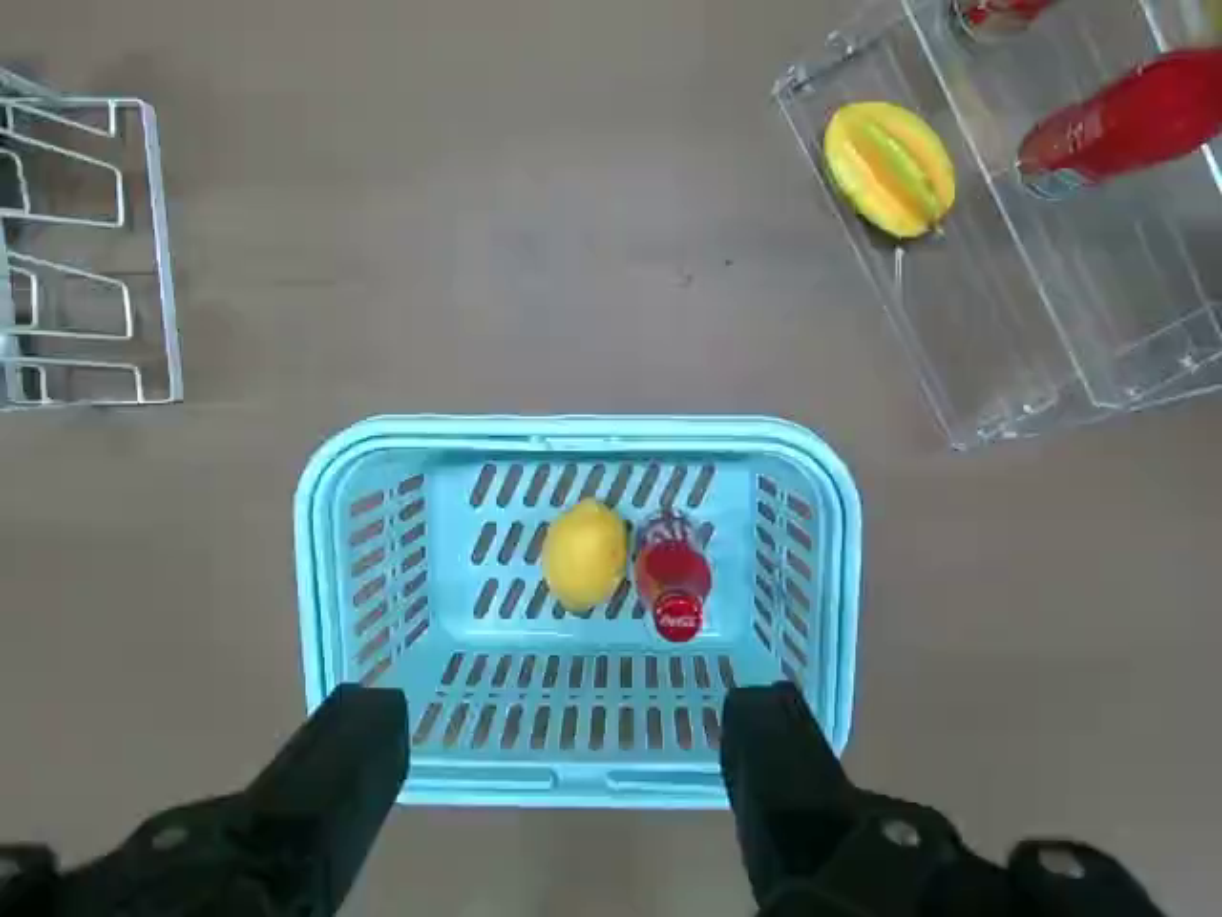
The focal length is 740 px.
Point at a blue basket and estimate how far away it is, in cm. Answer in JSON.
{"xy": [541, 705], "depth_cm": 52.1}
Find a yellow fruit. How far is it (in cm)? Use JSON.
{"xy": [888, 163], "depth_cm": 49.5}
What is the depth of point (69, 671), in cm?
62.8
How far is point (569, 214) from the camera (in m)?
0.56
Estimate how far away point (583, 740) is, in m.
0.48
